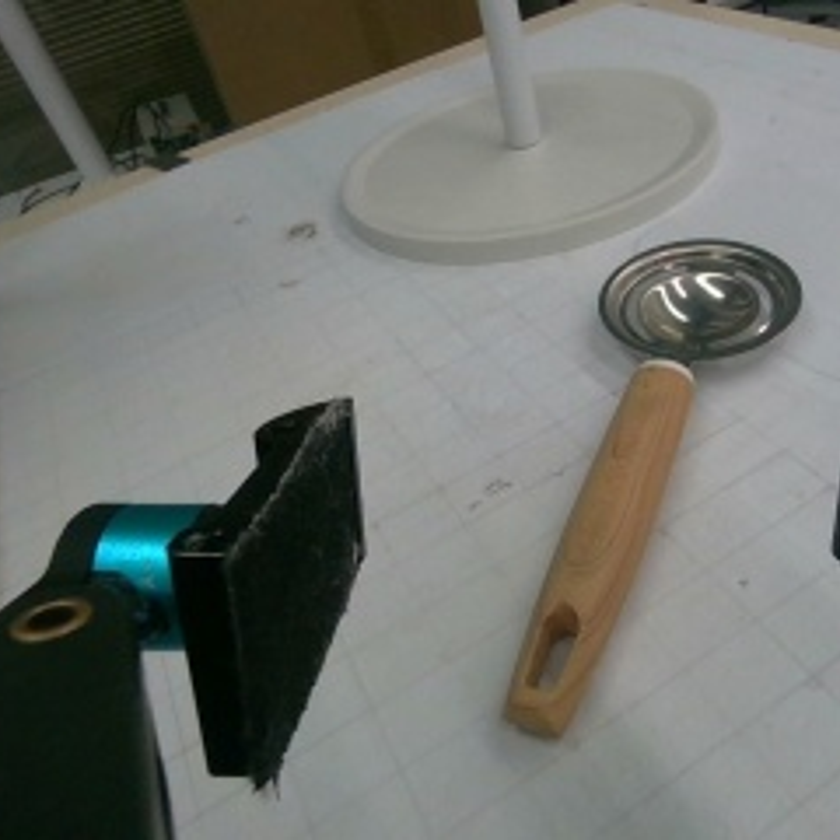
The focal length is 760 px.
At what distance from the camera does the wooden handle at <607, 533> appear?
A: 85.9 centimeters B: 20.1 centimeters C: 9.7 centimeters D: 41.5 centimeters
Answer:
B: 20.1 centimeters
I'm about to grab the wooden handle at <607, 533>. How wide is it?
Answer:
2.0 centimeters
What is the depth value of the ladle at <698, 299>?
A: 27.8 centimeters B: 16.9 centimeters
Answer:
A: 27.8 centimeters
